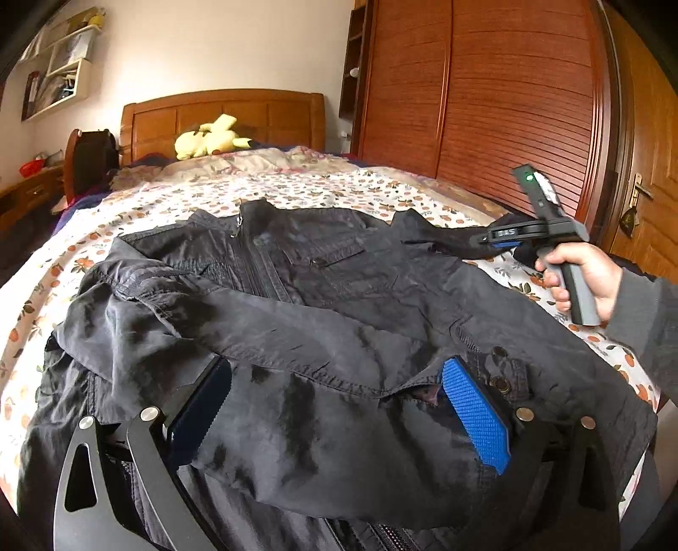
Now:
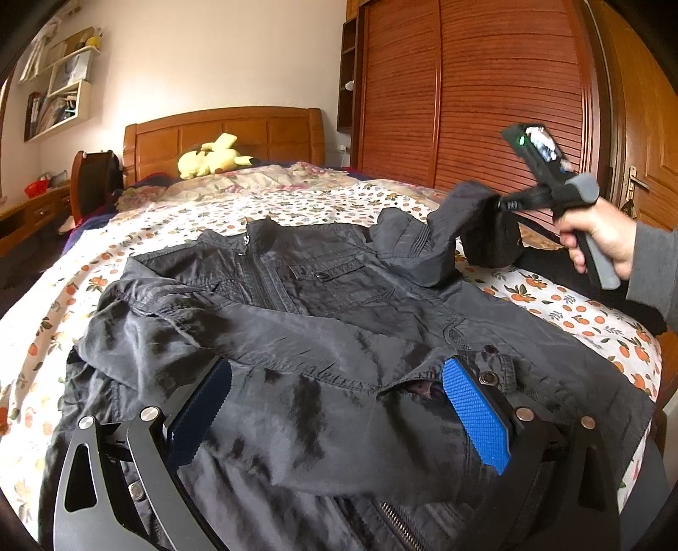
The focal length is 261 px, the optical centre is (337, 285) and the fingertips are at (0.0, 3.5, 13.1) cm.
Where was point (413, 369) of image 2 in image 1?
[419, 372]
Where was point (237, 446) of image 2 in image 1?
[218, 455]
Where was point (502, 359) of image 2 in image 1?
[514, 364]
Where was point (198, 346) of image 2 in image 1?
[178, 337]
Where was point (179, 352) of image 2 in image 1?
[157, 343]
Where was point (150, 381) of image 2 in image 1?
[124, 376]
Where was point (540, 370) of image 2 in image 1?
[551, 377]
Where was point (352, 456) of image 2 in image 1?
[350, 472]
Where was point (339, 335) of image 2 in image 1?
[337, 329]
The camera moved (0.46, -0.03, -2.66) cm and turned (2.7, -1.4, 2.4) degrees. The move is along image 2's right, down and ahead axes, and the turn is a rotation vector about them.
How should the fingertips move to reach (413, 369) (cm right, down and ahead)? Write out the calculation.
In image 1: (419, 372)
Lens distortion: too large to triangulate
Depth by eye ≈ 19.6 cm
Right of the camera ≈ 6.1 cm
Down from the camera ≈ 6.8 cm
From the fingertips = (right, down, depth) - fingertips = (6.1, 6.8, 19.6) - (0.0, 3.5, 13.1) = (6.1, 3.3, 6.5) cm
Between the fingers? no
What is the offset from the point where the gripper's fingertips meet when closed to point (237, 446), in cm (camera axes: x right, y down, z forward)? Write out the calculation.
In image 1: (218, 455)
Lens distortion: too large to triangulate
Depth by eye ≈ 13.4 cm
Right of the camera ≈ -6.4 cm
Down from the camera ≈ 10.3 cm
From the fingertips = (right, down, depth) - fingertips = (-6.4, 10.3, 13.4) - (0.0, 3.5, 13.1) = (-6.4, 6.8, 0.3) cm
Between the fingers? no
